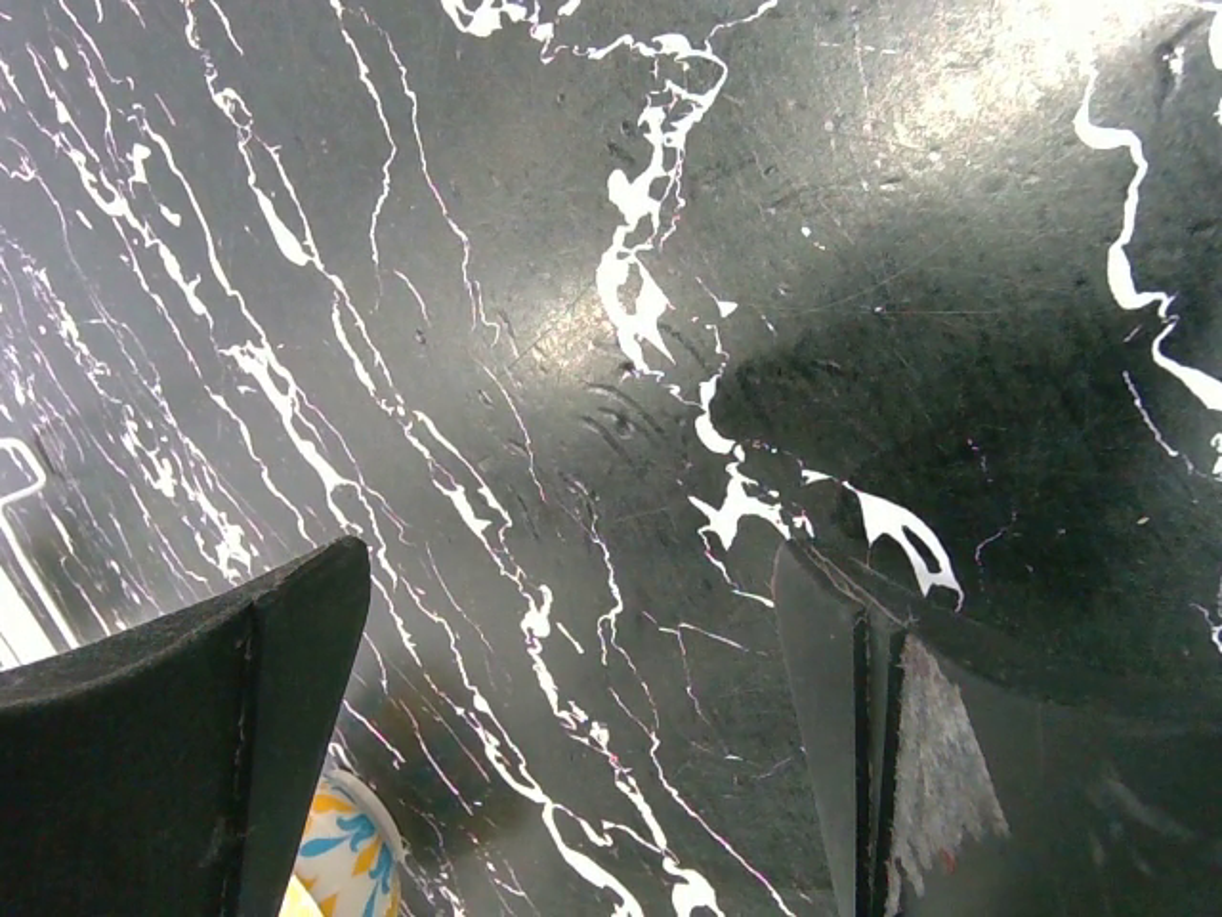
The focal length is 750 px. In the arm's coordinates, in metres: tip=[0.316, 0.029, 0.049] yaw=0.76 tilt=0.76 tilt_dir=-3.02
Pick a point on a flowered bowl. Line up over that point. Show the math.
Flowered bowl: at (350, 854)
Spot straight below the gripper: (668, 483)
Offset right in the picture ≈ -0.124 m
Offset up in the picture ≈ -0.202 m
Picture right, in the arm's axes = (cos(yaw), sin(yaw)) = (cos(0.76), sin(0.76)) = (0.725, 0.689)
Picture up, in the arm's axes = (-sin(yaw), cos(yaw)) = (-0.689, 0.725)
Move = offset right × picture right + offset up × picture up = -0.124 × (0.725, 0.689) + (-0.202) × (-0.689, 0.725) = (0.049, -0.232) m
Target = tip + move = (0.316, 0.029) + (0.049, -0.232) = (0.365, -0.203) m
Length of the move = √(0.049² + (-0.232)²) = 0.237 m
Lined up before the move (within 0.02 m)? 0.237 ≥ 0.02, so no
